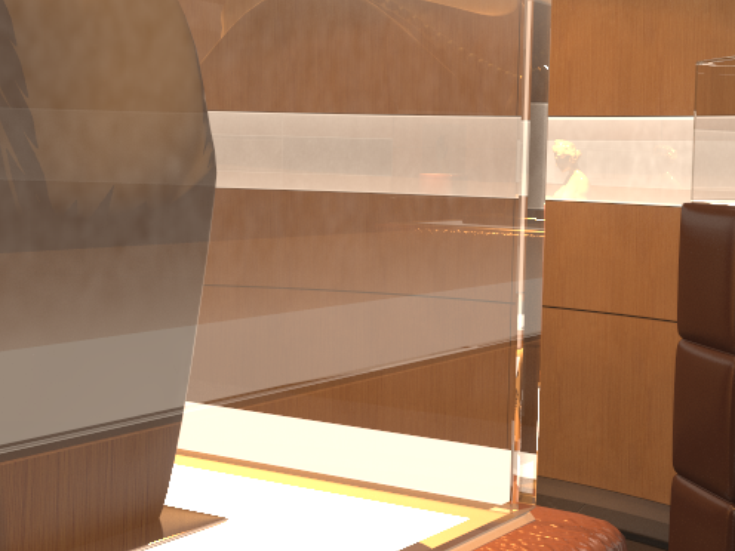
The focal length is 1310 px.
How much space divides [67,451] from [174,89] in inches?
3.1

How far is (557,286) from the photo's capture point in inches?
247

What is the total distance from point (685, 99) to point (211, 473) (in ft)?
18.6

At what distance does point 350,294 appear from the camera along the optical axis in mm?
341

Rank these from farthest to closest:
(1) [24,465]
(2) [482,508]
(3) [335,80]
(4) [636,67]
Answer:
1. (4) [636,67]
2. (2) [482,508]
3. (3) [335,80]
4. (1) [24,465]

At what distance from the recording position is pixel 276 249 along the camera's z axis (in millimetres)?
313

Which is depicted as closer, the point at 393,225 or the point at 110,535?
the point at 110,535

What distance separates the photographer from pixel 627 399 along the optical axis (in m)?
6.03

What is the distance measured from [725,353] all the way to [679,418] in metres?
0.38

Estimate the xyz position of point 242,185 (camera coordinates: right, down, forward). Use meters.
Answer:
(-0.03, -0.02, 0.30)

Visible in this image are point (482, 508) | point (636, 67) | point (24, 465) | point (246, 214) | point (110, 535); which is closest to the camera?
point (24, 465)

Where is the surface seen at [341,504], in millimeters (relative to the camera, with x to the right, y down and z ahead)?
(-6, 59, 344)

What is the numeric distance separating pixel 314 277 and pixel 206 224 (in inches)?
1.7

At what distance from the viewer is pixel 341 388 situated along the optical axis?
340mm

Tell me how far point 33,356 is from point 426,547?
16 cm

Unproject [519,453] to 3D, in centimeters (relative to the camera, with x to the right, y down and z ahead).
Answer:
(5, 6, 43)

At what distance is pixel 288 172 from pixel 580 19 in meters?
6.01

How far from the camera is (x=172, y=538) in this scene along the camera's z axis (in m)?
0.29

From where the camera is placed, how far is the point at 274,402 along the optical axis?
318mm

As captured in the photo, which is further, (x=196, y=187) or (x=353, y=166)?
(x=353, y=166)

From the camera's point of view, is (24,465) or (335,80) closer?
(24,465)

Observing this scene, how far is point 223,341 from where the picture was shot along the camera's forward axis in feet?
0.98

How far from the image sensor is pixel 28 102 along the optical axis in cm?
25
